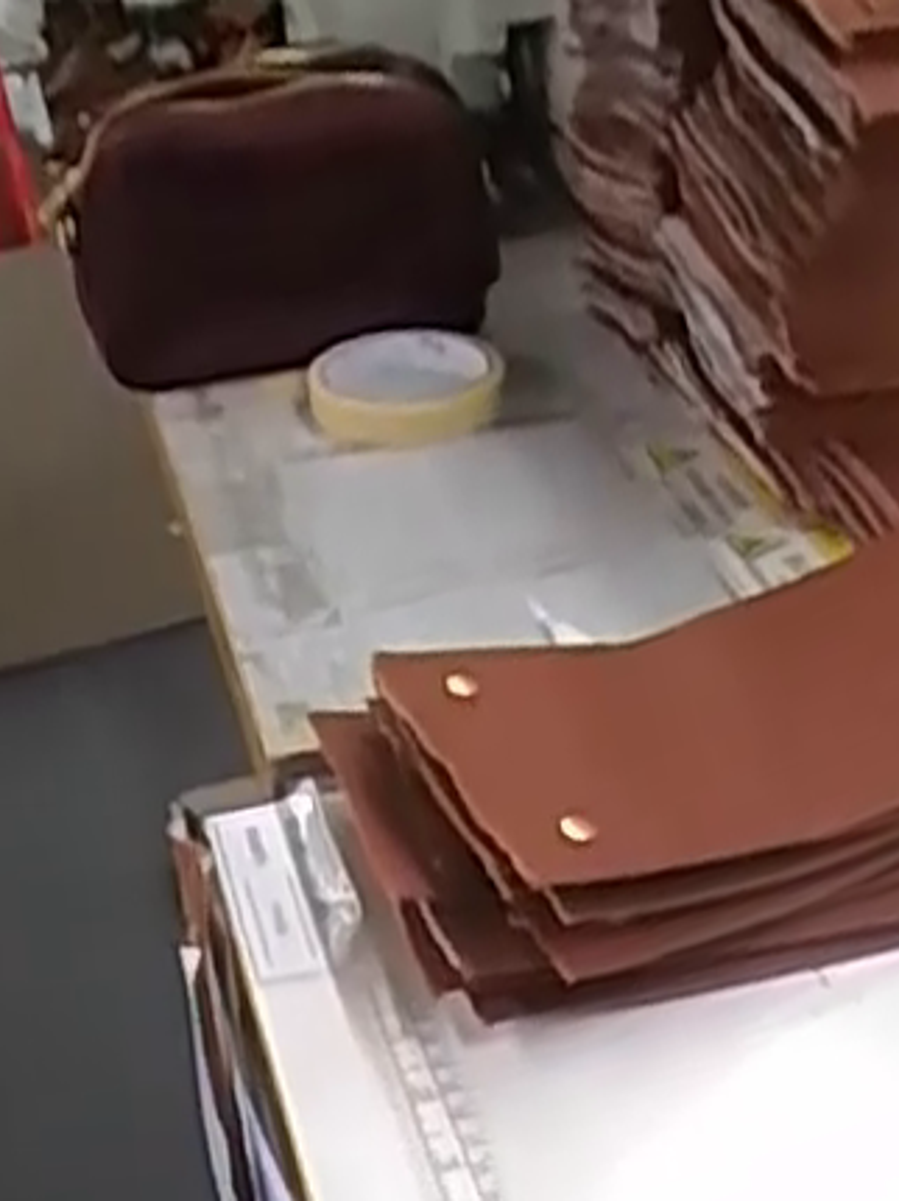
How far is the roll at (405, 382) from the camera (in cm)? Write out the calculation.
Endpoints: (305, 390), (503, 380)
True size ≈ 9.2 cm
Size in the image = √((503 − 305)² + (390 − 380)²) = 198 px
Focal length ≈ 1880 px
Depth = focal length × true size / size in the image = 1880 × 9.2 / 198 = 87.4 cm
